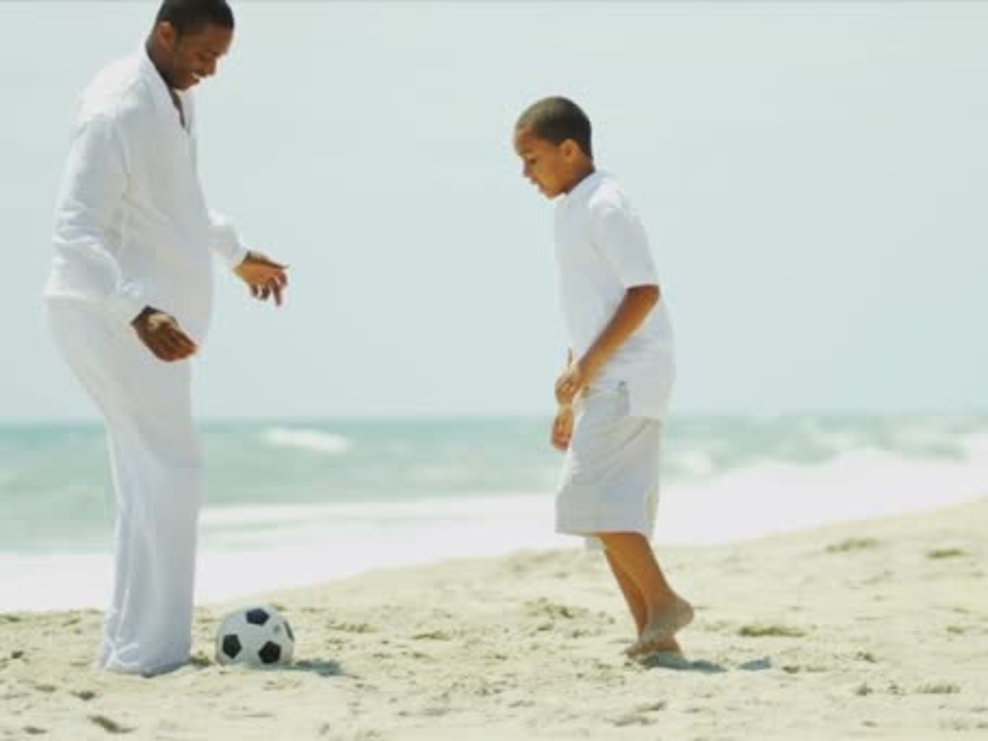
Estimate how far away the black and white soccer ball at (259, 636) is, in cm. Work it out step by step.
Edge pixels: (213, 638), (295, 638)
True size ≈ 23.5 cm
Size in pixels = 295 − 213 = 82 px
Focal length ≈ 3490 px
Depth = focal length × true size / size in pixels = 3490 × 23.5 / 82 = 1000.2 cm
